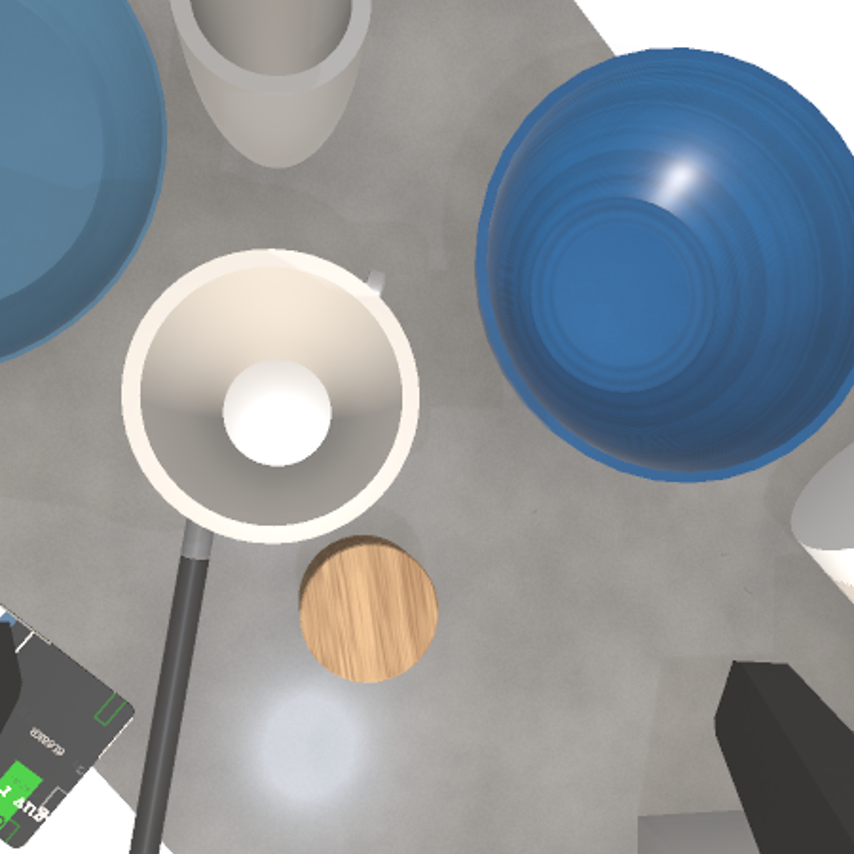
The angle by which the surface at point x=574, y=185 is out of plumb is 47°.
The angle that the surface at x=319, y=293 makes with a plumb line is 5°.
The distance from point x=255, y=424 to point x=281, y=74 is 0.11 m.
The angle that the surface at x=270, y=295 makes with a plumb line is 7°.
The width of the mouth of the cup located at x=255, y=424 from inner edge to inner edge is 0.06 m.
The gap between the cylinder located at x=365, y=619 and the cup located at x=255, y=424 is 0.02 m.
